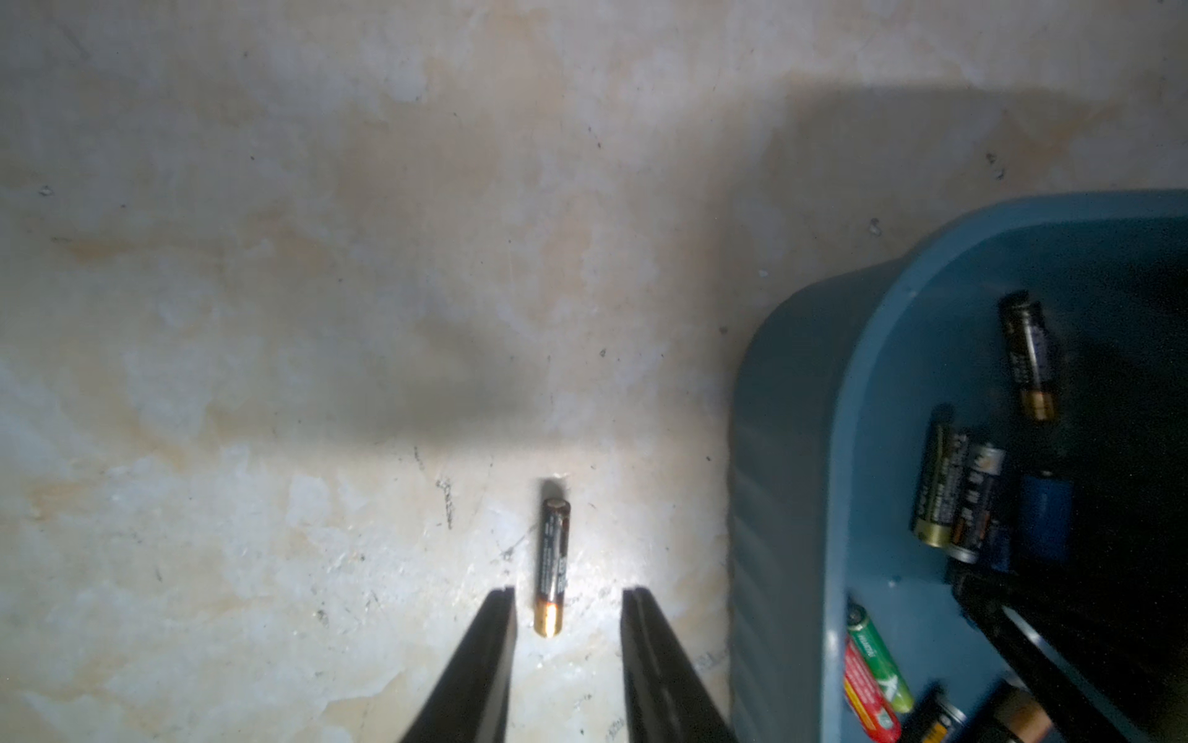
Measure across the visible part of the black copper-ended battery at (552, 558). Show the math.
Physical span ≈ 4.5 cm
Opposite edges: (547, 637), (557, 497)
Apparent span = √((557 − 547)² + (637 − 497)²) = 140 px
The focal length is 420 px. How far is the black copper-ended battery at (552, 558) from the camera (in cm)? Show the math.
Depth = focal length × physical span ÷ apparent span = 420 × 4.5 ÷ 140 = 13.5 cm
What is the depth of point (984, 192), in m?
0.16
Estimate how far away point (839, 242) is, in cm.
15.0
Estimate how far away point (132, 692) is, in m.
0.14
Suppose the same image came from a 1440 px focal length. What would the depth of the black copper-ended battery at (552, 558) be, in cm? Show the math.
Depth = focal length × physical span ÷ apparent span = 1440 × 4.5 ÷ 140 = 46.3 cm
